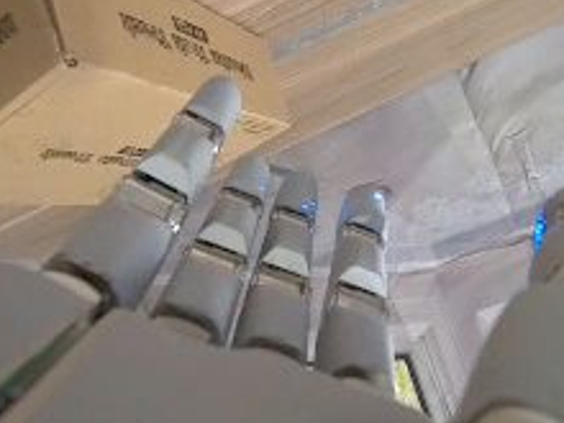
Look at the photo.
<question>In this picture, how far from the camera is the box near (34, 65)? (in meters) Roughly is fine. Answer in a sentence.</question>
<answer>In camera coordinates, the box near (34, 65) has a depth of 0.25 m.</answer>
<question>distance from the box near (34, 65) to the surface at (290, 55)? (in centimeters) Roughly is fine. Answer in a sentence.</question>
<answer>distance from the box near (34, 65) to the surface at (290, 55) is roughly 26 cm</answer>
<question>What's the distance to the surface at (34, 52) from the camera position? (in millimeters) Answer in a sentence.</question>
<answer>The depth of the surface at (34, 52) is 246 mm.</answer>
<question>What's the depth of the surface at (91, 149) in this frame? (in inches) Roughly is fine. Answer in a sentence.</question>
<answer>The surface at (91, 149) lies at roughly 13 in from the camera.</answer>
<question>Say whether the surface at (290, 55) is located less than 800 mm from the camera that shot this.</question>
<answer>Yes.</answer>
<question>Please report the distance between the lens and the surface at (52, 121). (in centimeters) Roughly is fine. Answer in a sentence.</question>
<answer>The distance between the lens and the surface at (52, 121) is 28 cm.</answer>
